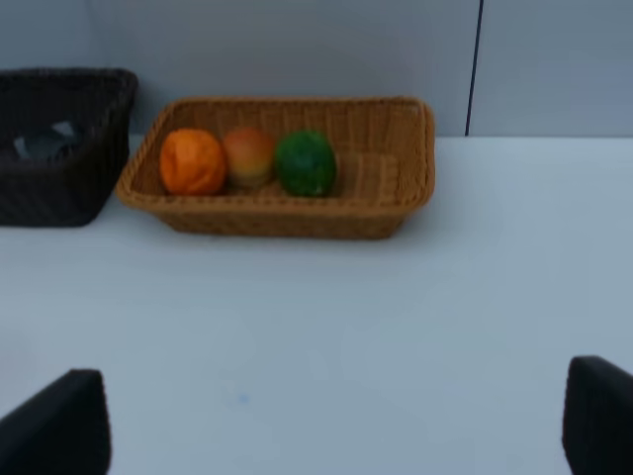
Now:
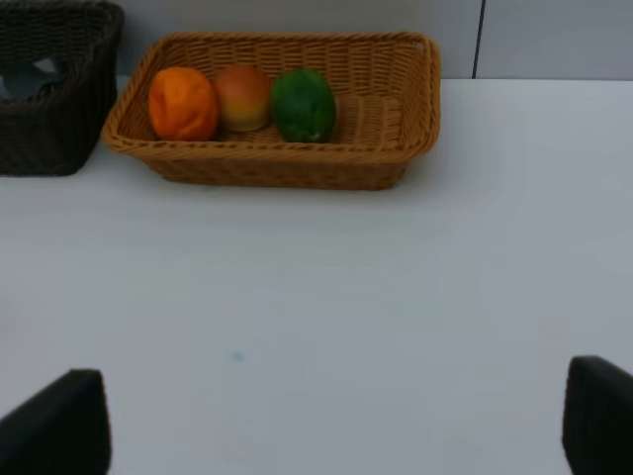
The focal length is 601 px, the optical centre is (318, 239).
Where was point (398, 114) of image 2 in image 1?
[395, 170]
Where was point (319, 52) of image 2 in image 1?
[321, 114]
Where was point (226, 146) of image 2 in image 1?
[233, 202]
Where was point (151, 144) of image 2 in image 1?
[163, 200]
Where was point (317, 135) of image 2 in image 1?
[319, 189]
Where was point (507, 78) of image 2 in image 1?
[499, 136]
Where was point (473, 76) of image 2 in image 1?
[466, 134]
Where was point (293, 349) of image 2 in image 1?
[297, 395]
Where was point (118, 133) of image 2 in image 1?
[131, 189]
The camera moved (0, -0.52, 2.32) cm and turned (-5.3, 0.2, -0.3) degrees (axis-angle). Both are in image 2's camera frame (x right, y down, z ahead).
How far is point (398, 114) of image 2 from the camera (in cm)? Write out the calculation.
Same point in image 1: (395, 170)
Lens distortion: small
Corrected for the turn = (395, 170) rotated by (5.3, -0.2, 0.3) degrees = (395, 113)
Parallax in x = 395 − 398 = -3 px, too small to triangulate
Depth ≈ 61.6 cm
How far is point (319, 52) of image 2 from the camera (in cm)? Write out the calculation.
Same point in image 1: (321, 114)
Lens distortion: small
Corrected for the turn = (321, 114) rotated by (5.3, -0.2, 0.3) degrees = (320, 55)
Parallax in y = 55 − 52 = 3 px, too small to triangulate
Depth ≈ 62.7 cm
